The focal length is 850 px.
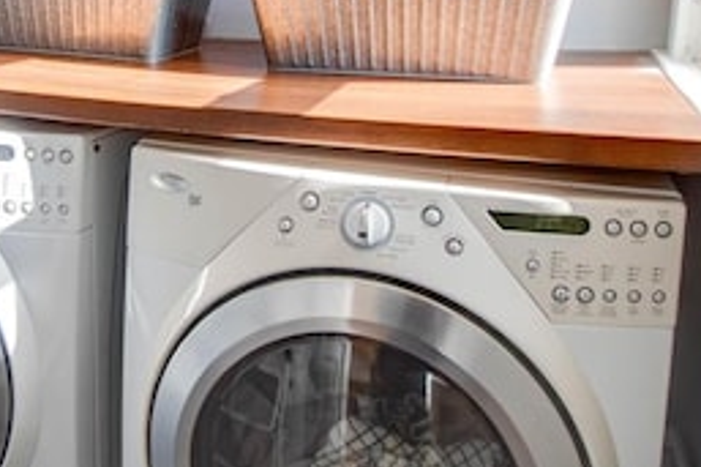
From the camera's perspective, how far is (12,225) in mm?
1132

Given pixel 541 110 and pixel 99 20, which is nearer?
pixel 541 110

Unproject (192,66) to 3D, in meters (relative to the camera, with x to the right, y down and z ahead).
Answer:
(-0.26, -0.27, 1.38)

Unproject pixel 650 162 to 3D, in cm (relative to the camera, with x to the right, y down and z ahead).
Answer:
(32, -8, 101)

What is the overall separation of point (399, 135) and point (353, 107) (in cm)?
9

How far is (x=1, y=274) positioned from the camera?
44.9 inches

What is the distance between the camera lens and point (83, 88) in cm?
114

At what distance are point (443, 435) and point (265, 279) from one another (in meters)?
0.29

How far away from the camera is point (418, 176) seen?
1055 millimetres

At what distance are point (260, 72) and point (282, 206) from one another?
1.22 feet

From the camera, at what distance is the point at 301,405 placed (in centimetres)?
116

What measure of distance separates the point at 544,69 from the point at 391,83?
216 millimetres

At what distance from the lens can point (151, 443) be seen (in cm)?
115

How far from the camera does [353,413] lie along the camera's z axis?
1144 millimetres

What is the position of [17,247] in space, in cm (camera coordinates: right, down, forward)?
(-46, 2, 114)

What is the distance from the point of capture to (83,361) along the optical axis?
1191 mm

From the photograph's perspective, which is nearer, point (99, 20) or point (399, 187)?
point (399, 187)

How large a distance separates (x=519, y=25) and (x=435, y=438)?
57 centimetres

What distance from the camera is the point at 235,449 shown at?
1.19 meters

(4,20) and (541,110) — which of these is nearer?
(541,110)

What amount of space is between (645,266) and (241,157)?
47cm
